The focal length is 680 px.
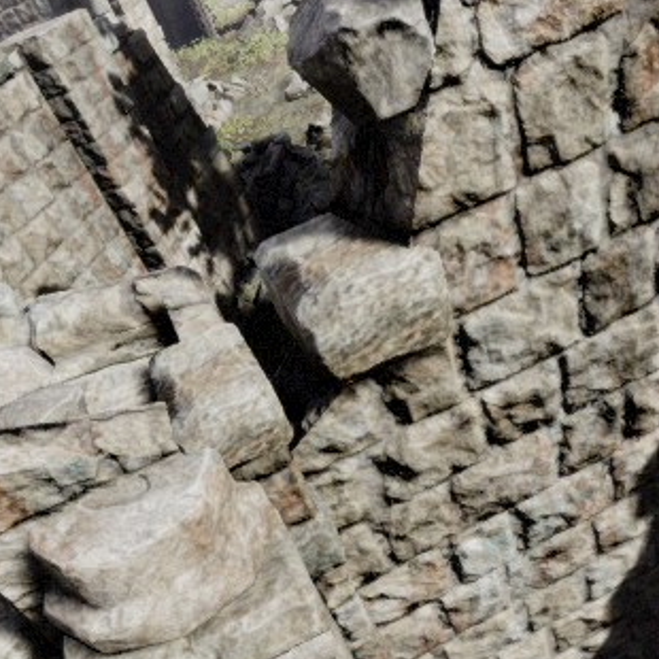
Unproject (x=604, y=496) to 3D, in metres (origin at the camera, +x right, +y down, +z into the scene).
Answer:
(1.78, 1.08, 4.20)

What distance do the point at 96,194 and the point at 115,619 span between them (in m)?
9.02

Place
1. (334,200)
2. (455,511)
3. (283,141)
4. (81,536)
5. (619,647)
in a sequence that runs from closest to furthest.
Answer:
1. (81,536)
2. (334,200)
3. (455,511)
4. (619,647)
5. (283,141)

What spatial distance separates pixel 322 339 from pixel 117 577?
4.02ft

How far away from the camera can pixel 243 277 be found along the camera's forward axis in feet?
46.1

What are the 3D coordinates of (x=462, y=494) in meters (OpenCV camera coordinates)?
(0.76, 0.95, 3.73)

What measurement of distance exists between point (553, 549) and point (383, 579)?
4.10ft

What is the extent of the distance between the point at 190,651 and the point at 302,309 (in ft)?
4.63

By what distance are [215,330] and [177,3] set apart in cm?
2570

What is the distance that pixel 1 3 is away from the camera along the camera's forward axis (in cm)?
2047

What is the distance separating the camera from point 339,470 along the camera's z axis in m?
3.34

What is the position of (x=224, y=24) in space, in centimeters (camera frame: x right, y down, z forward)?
(-387, -1116, 2807)

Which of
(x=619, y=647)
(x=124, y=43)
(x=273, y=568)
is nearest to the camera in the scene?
(x=273, y=568)

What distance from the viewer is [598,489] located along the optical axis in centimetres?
414

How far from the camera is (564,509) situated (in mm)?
4113

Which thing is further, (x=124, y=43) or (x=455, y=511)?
(x=124, y=43)

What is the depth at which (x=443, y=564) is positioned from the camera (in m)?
3.94

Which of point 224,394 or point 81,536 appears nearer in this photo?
point 81,536

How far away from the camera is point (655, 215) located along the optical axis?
3.34m

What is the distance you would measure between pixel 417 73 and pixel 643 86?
105 centimetres

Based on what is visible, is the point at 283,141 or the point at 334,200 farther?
the point at 283,141

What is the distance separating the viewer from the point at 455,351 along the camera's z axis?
3.27 m

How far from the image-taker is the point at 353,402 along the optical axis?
10.5ft
